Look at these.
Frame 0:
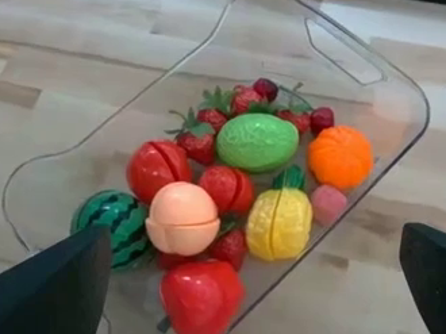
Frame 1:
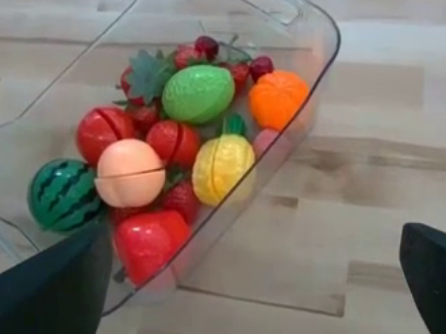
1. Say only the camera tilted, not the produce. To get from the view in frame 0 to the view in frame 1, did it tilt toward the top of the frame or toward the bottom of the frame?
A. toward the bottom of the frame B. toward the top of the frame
A
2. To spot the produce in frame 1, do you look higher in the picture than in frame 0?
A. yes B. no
A
